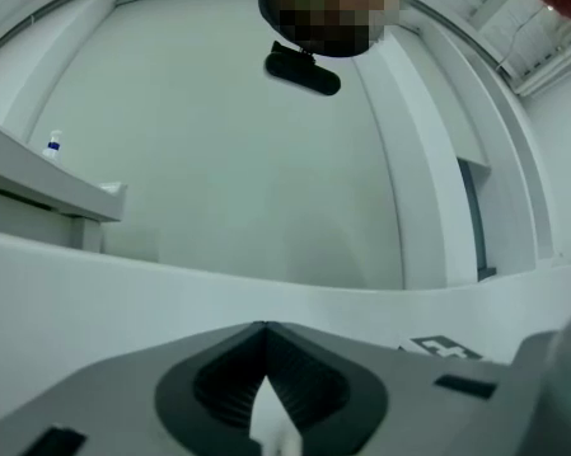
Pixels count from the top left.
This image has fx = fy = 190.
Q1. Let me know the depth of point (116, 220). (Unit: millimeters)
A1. It's about 289 millimeters away.

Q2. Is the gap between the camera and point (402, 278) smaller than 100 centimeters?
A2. yes

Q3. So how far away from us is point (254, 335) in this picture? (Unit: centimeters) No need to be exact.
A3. Approximately 9 centimeters.

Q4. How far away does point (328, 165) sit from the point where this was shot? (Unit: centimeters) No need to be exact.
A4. It's 62 centimeters away.

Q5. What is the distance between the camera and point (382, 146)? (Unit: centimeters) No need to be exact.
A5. About 71 centimeters.

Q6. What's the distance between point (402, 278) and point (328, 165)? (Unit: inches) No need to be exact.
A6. Best guess: 18 inches.

